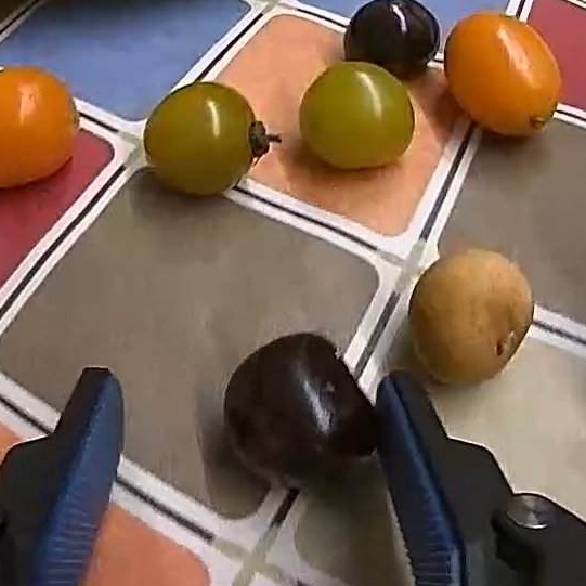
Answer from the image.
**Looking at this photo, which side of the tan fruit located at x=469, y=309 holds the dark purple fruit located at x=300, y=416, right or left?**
Left

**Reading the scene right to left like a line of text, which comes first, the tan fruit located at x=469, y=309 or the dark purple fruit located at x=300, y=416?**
The tan fruit

